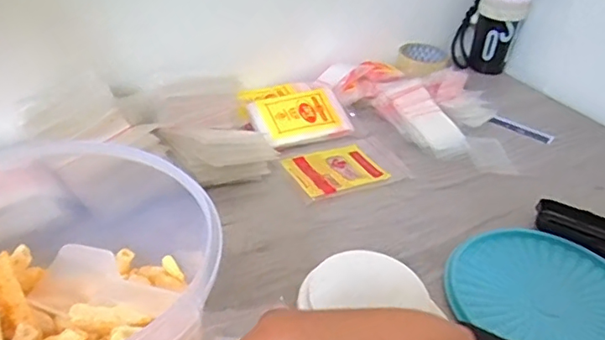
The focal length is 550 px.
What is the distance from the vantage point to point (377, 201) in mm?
673

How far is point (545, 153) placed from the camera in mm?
827

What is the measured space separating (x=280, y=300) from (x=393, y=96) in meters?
0.398

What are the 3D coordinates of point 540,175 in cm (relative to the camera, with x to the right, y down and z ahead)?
(34.5, 0.7, 79.3)

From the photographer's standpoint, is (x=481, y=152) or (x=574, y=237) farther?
(x=481, y=152)

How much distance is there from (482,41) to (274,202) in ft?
1.798

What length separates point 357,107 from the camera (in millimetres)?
869

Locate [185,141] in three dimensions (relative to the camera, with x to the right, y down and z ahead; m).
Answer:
(-0.137, -0.033, 0.638)

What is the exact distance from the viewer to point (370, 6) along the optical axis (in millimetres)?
1153

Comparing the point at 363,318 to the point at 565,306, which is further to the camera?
the point at 565,306

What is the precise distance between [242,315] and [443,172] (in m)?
0.363

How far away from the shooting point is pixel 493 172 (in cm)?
77.8

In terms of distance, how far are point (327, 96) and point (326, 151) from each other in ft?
0.307

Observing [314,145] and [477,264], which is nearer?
[477,264]

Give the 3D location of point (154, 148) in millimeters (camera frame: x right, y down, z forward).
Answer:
(-173, -26, 640)

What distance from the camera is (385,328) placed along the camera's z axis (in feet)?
0.966

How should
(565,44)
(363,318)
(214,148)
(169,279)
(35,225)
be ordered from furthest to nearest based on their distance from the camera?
(565,44) → (214,148) → (35,225) → (169,279) → (363,318)

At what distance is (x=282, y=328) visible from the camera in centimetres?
28.5

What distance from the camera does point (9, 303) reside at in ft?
1.294

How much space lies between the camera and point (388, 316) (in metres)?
0.304

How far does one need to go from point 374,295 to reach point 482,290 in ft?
0.441

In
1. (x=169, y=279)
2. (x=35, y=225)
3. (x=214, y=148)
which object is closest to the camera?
(x=169, y=279)

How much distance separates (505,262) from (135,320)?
0.413 m
